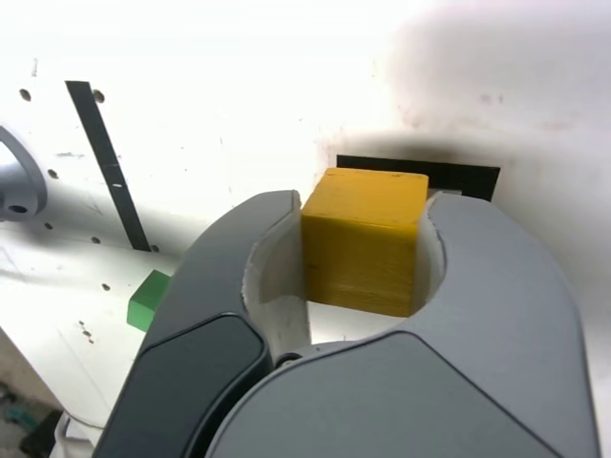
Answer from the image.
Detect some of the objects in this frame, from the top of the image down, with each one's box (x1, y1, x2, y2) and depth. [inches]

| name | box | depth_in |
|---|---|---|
| black tape strip | [66, 81, 151, 251] | 10.2 |
| black tape strip | [337, 156, 500, 201] | 8.9 |
| green block | [127, 270, 171, 332] | 12.7 |

